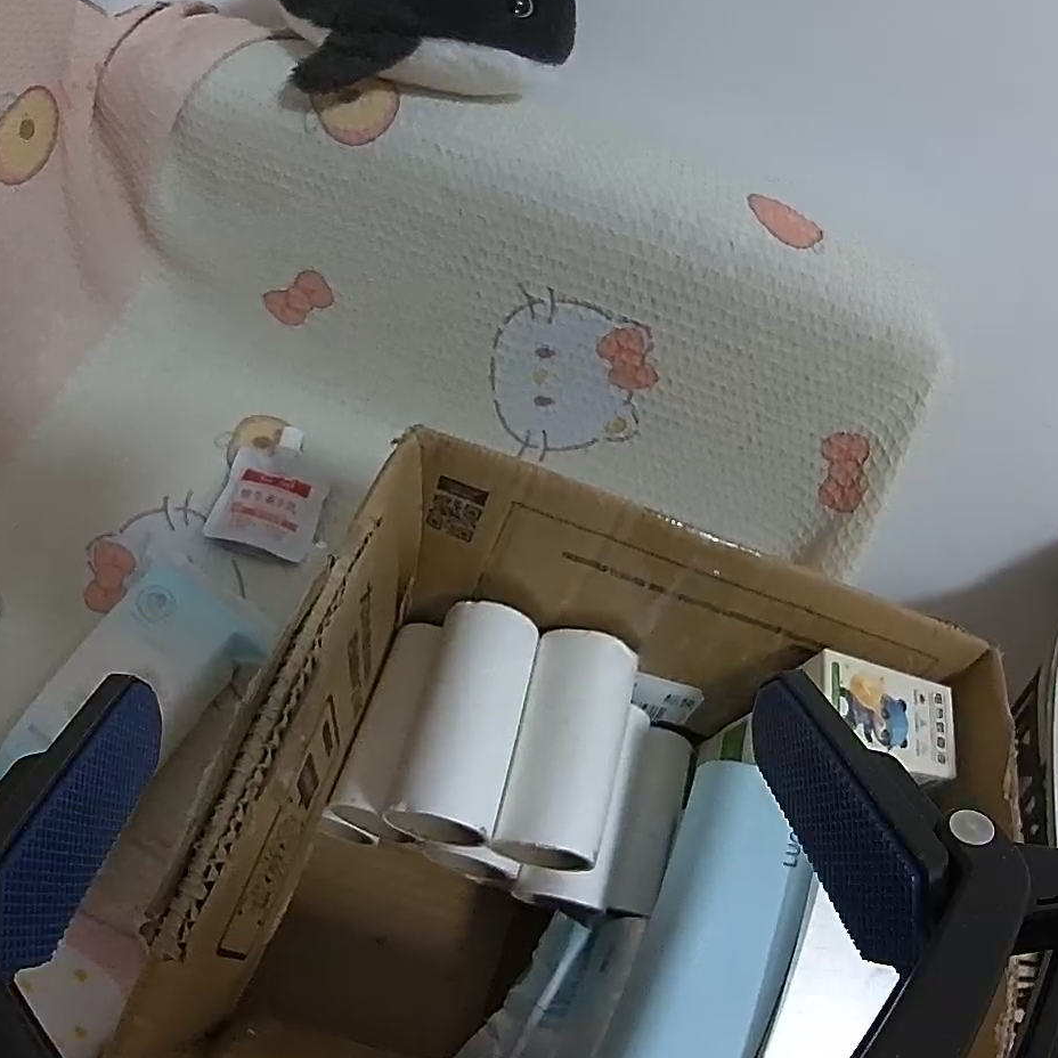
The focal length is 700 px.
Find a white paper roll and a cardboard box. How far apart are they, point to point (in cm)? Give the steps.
White paper roll: at (458, 753), depth ≈ 25.0 cm
Cardboard box: at (312, 978), depth ≈ 26.3 cm
Offset in the image plane ≈ 15.1 cm
Depth offset = 26.3 − 25.0 = 1.3 cm
Straight-line distance = √(offset in the image plane² + depth offset²) = √(15.1² + 1.3²) = 15.2 cm
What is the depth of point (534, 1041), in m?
0.23
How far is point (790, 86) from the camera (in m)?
0.38
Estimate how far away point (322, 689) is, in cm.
21.4
